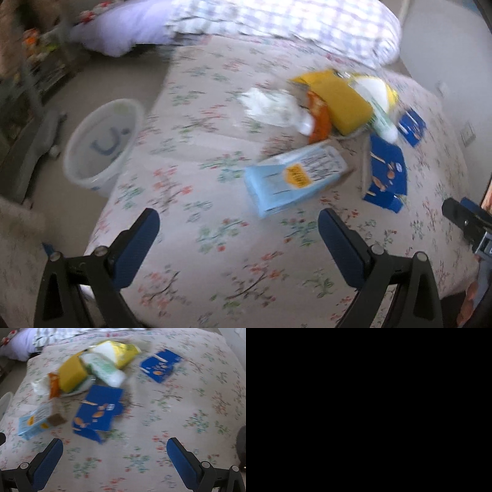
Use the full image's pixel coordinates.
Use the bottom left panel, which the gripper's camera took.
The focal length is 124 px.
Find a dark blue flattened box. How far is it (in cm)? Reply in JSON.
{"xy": [98, 411], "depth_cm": 21.4}
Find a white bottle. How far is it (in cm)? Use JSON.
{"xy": [107, 369], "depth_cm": 24.1}
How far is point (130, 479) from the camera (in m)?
0.16
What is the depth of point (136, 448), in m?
0.18
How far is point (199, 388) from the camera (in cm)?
21.9
